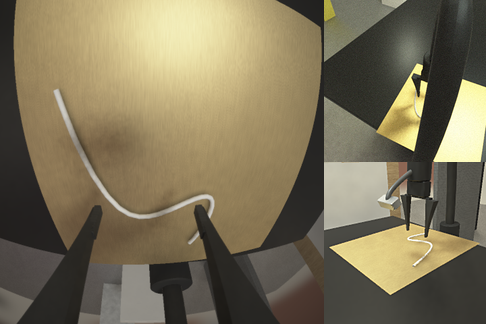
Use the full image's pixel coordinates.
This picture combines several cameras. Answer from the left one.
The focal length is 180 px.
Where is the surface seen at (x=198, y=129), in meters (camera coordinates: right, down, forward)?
(0.037, -0.033, 0.175)

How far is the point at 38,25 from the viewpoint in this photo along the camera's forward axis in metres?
0.10

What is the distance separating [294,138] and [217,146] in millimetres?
125

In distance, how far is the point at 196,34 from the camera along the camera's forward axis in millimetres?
131

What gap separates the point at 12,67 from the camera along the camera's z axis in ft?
0.38

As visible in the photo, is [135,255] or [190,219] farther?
[135,255]

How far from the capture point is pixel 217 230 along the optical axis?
0.25 m

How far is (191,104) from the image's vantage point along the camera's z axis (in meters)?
0.16

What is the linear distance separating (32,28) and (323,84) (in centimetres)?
36.9

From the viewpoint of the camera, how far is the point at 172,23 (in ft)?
0.41

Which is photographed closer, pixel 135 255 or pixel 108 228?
pixel 108 228

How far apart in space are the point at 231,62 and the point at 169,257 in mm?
298

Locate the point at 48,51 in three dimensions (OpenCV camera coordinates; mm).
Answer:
(-105, -106, 118)

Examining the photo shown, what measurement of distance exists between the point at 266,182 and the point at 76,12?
30.4 centimetres

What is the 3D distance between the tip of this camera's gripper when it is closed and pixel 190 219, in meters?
0.11

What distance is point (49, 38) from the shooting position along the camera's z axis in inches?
4.42

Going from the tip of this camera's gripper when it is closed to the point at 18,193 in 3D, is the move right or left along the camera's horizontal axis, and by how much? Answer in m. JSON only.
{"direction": "left", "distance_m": 0.190}

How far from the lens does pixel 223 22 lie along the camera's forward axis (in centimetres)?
12.6

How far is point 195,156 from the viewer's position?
0.621 ft

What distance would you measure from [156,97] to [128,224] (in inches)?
6.51

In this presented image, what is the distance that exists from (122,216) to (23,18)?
0.27m

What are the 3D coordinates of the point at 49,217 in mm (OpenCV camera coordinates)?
(-161, 82, 210)

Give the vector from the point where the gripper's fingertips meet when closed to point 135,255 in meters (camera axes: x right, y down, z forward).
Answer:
(-0.030, 0.115, 0.117)
